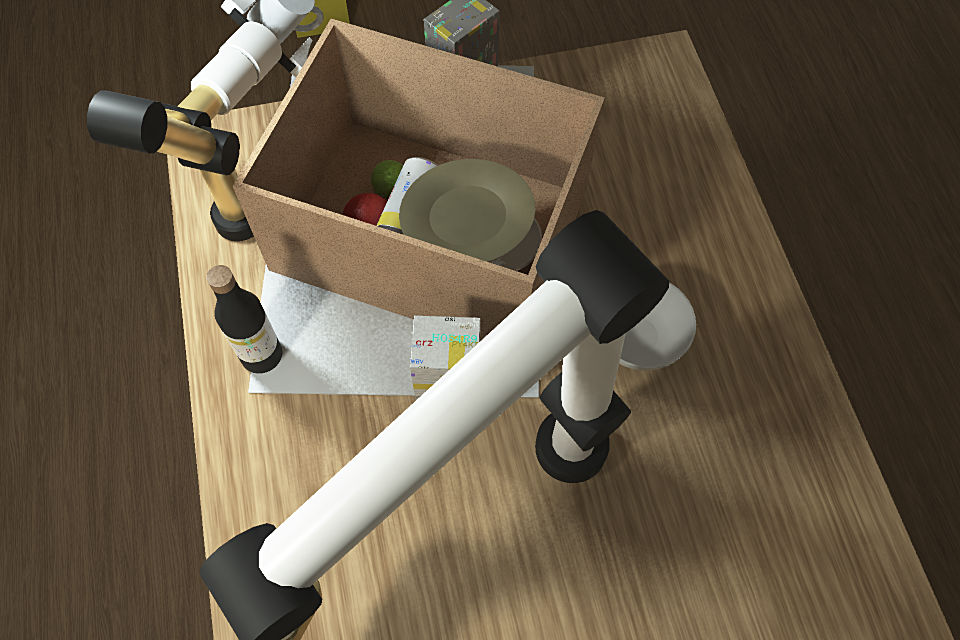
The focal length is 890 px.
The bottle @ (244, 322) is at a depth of one thousand one hundred fourteen millimetres.
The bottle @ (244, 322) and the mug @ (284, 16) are four hundred ninety-one millimetres apart.
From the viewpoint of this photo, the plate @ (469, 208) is one thousand two hundred twenty-six millimetres away.
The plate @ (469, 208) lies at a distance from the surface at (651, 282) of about five hundred seventy-eight millimetres.
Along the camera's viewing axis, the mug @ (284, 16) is one thousand three hundred eight millimetres out.
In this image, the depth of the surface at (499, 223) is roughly one thousand two hundred seven millimetres.
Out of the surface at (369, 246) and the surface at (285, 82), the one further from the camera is the surface at (285, 82).
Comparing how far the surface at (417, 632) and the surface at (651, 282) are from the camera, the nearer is the surface at (651, 282).
